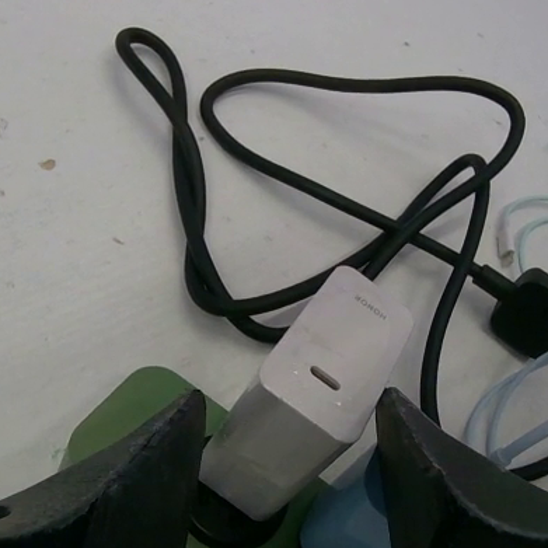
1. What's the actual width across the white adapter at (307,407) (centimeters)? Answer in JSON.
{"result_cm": 2.8}
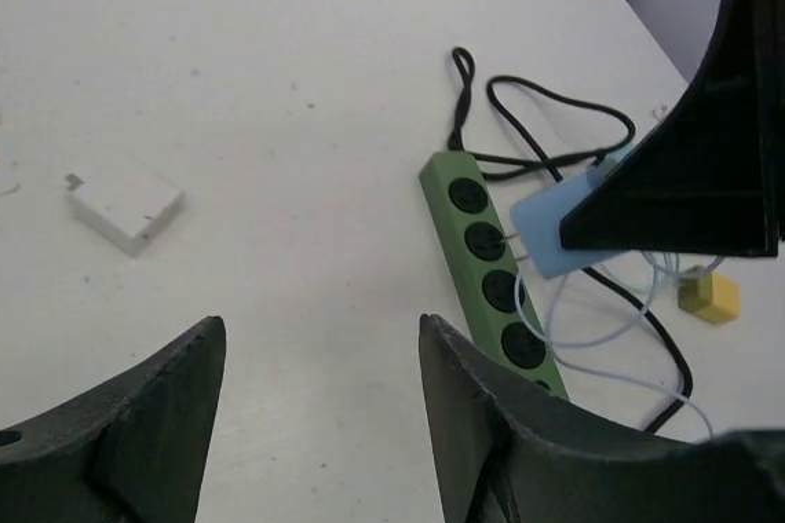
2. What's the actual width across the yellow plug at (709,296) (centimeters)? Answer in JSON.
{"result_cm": 5.5}
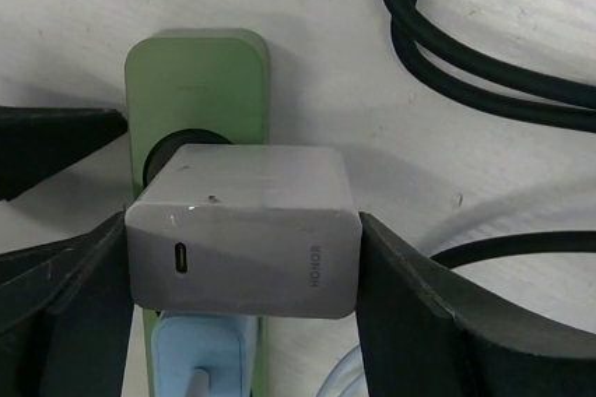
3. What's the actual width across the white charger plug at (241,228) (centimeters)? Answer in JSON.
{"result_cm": 5.4}
